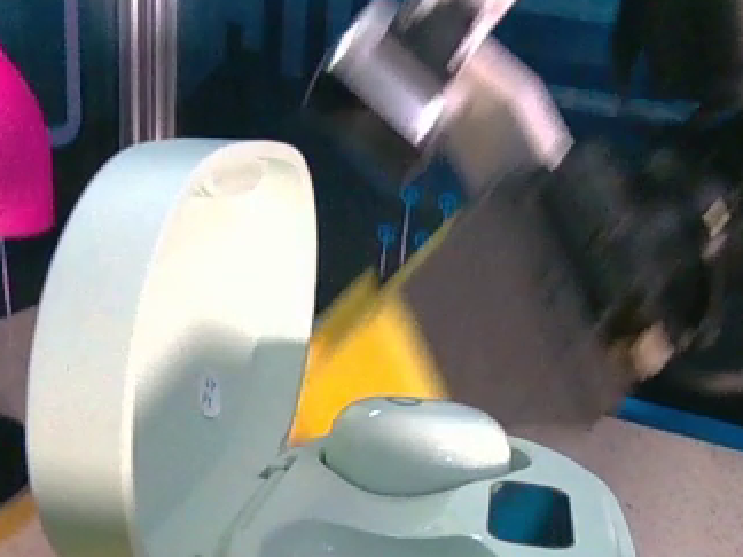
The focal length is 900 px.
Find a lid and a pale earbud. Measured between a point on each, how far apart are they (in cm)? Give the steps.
Lid: at (173, 322), depth ≈ 8.8 cm
Pale earbud: at (393, 445), depth ≈ 8.3 cm
Offset across the image ≈ 2.5 cm
Depth offset = 8.8 − 8.3 = 0.5 cm
Straight-line distance = √(offset across the image² + depth offset²) = √(2.5² + 0.5²) = 2.5 cm
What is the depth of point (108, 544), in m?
0.07
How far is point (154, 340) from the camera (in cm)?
8.4
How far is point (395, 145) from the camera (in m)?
0.26
